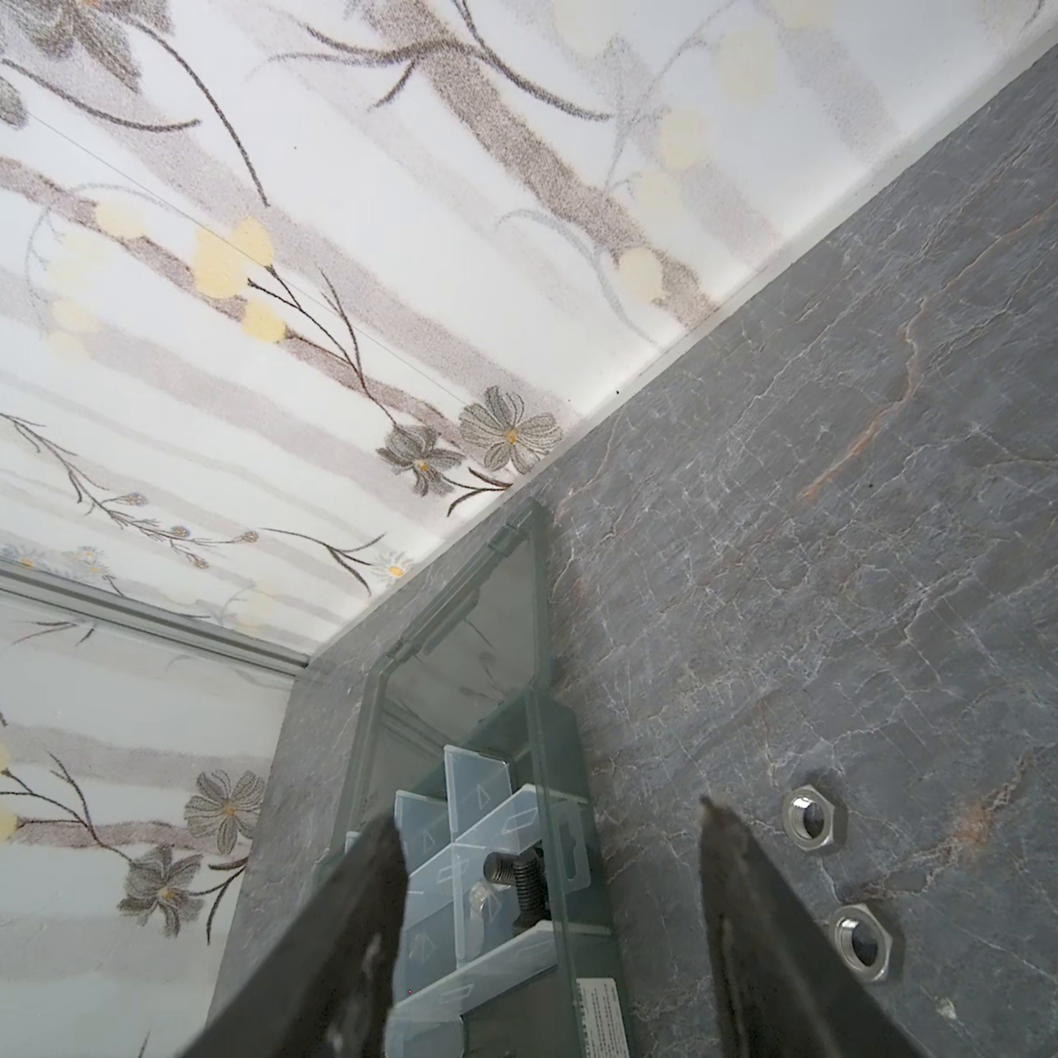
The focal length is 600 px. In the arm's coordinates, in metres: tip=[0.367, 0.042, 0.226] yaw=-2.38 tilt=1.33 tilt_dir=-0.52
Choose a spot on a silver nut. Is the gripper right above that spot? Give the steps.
Silver nut: pixel (870, 949)
Going straight down, the gripper lands at: (1039, 961)
Gap right in the picture ≈ -0.054 m
Gap up in the picture ≈ 0.009 m
Picture right, in the arm's axes = (cos(yaw), sin(yaw)) = (cos(-2.38), sin(-2.38)) = (-0.724, -0.690)
Picture up, in the arm's axes = (-sin(yaw), cos(yaw)) = (0.690, -0.724)
Move = gap right × picture right + gap up × picture up = -0.054 × (-0.724, -0.690) + 0.009 × (0.690, -0.724) = (0.045, 0.031) m
Target = tip + move = (0.367, 0.042) + (0.045, 0.031) = (0.412, 0.073) m
Distance to move = √(0.045² + 0.031²) = 0.055 m
Lined up (within 0.02 m)? 0.055 ≥ 0.02, so no
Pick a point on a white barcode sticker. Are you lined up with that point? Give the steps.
White barcode sticker: pixel (599, 997)
Going straight down, the gripper lands at: (1039, 961)
Gap right in the picture ≈ -0.178 m
Gap up in the picture ≈ 0.002 m
Picture right, in the arm's axes = (cos(yaw), sin(yaw)) = (cos(-2.38), sin(-2.38)) = (-0.724, -0.690)
Picture up, in the arm's axes = (-sin(yaw), cos(yaw)) = (0.690, -0.724)
Move = gap right × picture right + gap up × picture up = -0.178 × (-0.724, -0.690) + 0.002 × (0.690, -0.724) = (0.130, 0.121) m
Target = tip + move = (0.367, 0.042) + (0.130, 0.121) = (0.497, 0.163) m
Distance to move = √(0.130² + 0.121²) = 0.178 m
Lined up (within 0.02 m)? 0.178 ≥ 0.02, so no
